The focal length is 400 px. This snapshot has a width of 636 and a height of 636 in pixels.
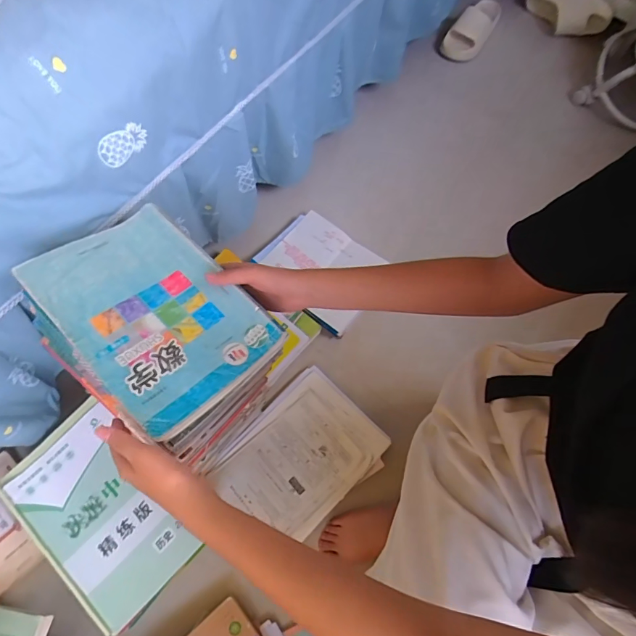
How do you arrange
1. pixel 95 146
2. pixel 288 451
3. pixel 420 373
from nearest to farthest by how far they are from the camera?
pixel 95 146, pixel 288 451, pixel 420 373

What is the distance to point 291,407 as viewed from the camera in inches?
31.04

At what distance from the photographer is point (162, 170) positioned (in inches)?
23.55

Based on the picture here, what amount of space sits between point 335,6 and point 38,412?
0.865 meters

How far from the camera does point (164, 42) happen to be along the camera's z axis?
511 millimetres

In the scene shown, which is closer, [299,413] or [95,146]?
[95,146]

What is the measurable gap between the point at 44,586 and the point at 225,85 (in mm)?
912

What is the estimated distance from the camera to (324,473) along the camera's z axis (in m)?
0.742

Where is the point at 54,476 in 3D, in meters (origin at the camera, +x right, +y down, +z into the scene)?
(-0.423, 0.254, 0.617)

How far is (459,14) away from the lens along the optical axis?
3.865 ft

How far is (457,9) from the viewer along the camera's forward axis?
1152 millimetres

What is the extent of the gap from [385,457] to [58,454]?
56.1cm

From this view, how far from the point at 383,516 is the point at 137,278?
1.919ft

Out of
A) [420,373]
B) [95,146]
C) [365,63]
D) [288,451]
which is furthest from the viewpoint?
[365,63]

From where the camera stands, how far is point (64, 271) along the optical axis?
0.455 meters

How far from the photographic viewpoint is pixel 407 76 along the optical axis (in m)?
1.103

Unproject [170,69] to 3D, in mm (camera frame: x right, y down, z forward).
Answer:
(-193, -319, 530)

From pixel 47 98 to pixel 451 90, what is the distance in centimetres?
101.7

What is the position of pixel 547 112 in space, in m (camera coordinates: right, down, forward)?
(0.604, -0.539, 1.121)

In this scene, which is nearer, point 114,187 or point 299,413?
point 114,187

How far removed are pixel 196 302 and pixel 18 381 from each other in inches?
13.49

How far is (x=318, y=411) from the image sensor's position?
78.8 centimetres

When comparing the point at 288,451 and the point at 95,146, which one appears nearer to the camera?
the point at 95,146
